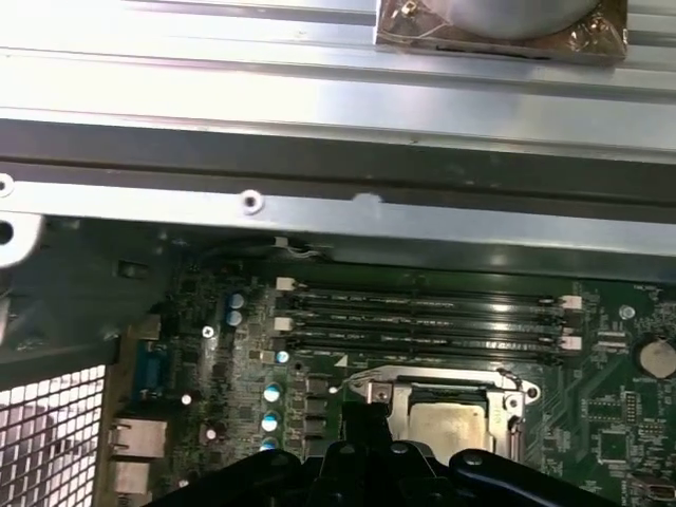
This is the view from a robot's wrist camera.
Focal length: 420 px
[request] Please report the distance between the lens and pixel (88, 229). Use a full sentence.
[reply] The camera is separated from pixel (88, 229) by 11.7 cm.
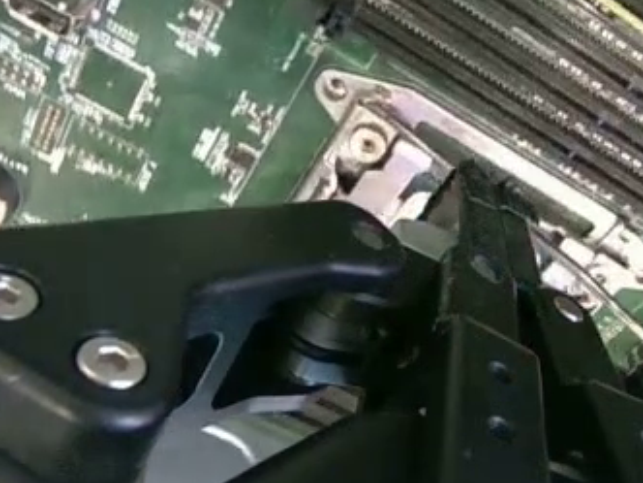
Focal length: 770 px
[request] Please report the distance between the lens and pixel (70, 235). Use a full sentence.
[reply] The camera is separated from pixel (70, 235) by 8.6 cm.
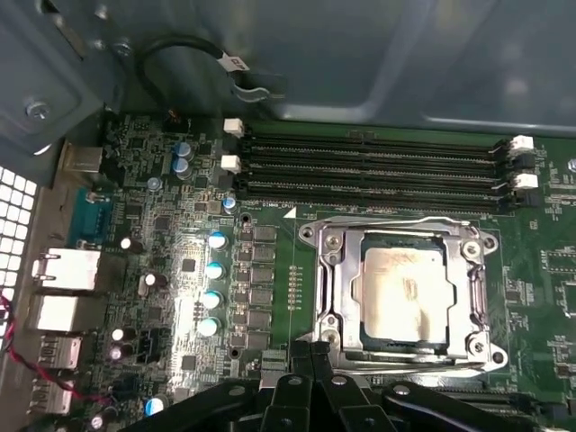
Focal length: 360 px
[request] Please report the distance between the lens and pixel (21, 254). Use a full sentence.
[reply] The camera is separated from pixel (21, 254) by 14.1 cm.
